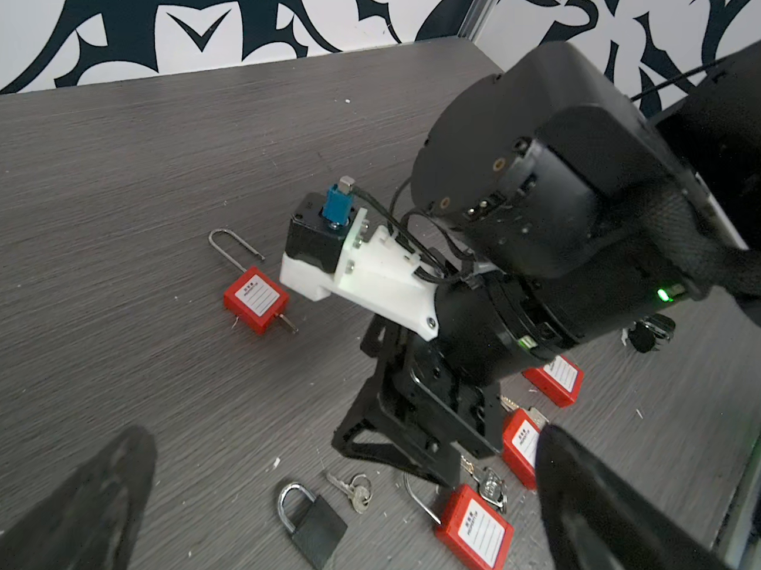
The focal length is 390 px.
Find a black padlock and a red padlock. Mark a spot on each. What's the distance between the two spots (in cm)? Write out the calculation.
Black padlock: pixel (318, 533), depth ≈ 27.3 cm
Red padlock: pixel (474, 531), depth ≈ 29.1 cm
Difference across the image ≈ 11.5 cm
Depth difference = 29.1 - 27.3 = 1.8 cm
Total distance = sqrt(difference across the image^2 + depth difference^2) = sqrt(11.5^2 + 1.8^2) = 11.6 cm
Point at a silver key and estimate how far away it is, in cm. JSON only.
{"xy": [357, 492], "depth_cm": 30.2}
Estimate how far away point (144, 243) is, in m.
0.376
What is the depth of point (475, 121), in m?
0.139
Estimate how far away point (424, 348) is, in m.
0.203
